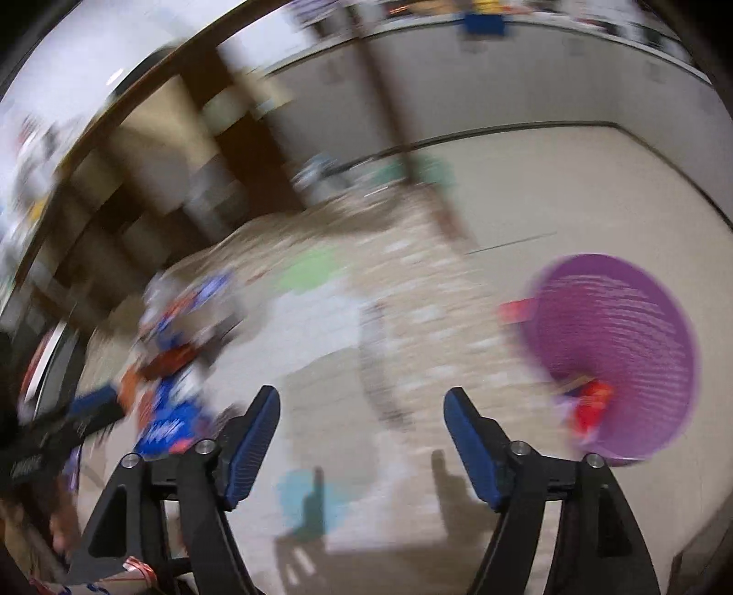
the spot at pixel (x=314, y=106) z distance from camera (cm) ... 116.3
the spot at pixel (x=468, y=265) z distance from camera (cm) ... 24.6
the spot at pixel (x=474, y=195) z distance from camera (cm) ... 102.1
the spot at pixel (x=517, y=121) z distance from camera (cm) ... 122.3
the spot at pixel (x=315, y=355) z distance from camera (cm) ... 26.0
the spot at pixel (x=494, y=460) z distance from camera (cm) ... 6.6
